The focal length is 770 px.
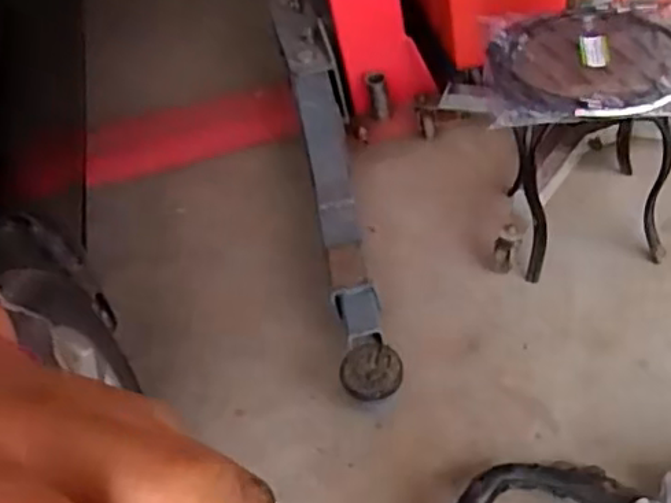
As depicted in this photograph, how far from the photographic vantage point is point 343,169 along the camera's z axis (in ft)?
5.88

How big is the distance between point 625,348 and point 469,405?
336mm

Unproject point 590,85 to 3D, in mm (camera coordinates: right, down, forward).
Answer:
(456, -294, 1328)

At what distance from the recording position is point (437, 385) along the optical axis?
1560mm

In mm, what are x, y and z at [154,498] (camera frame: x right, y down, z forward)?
(-33, 48, 153)

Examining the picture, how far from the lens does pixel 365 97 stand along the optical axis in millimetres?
2047

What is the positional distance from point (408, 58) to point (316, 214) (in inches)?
20.16

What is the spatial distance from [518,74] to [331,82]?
72.1 cm

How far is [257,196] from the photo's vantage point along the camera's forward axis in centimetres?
195.0

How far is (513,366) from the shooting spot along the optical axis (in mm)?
1487

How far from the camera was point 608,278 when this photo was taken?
160.2 centimetres

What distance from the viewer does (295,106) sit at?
2.03 metres

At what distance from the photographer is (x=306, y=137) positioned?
1.95 m

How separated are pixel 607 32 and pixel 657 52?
0.12 metres

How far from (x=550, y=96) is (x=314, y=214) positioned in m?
0.67

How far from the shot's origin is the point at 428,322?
5.572 ft

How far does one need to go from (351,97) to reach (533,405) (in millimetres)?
989

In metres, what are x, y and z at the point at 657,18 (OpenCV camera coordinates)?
(0.609, -0.440, 1.397)
